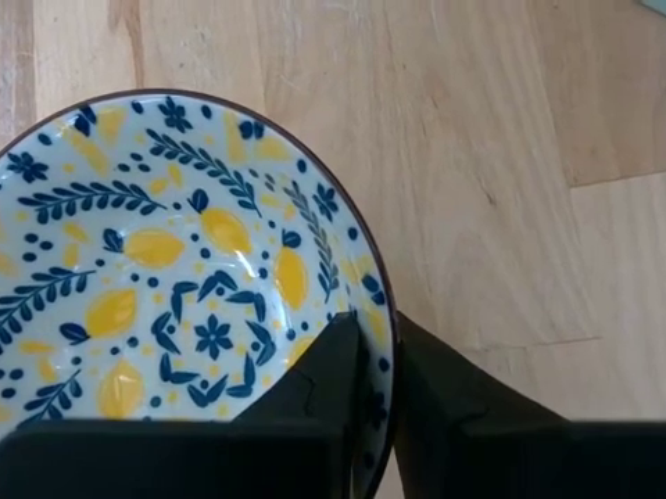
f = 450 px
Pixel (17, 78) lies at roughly 7 in from the camera.
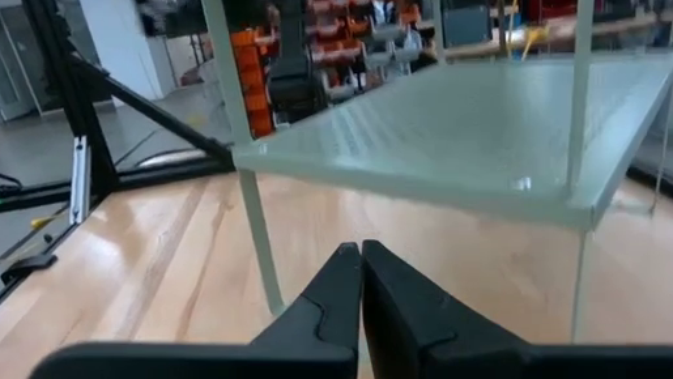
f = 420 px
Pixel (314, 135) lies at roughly 12 in from the camera.
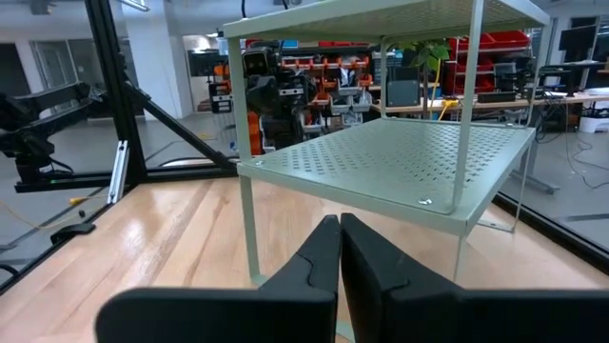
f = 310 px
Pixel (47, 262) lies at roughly 18 in from the camera.
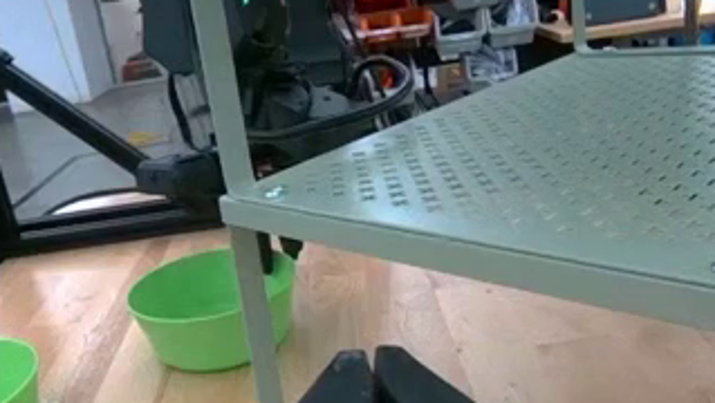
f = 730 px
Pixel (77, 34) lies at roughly 169 in from the camera.
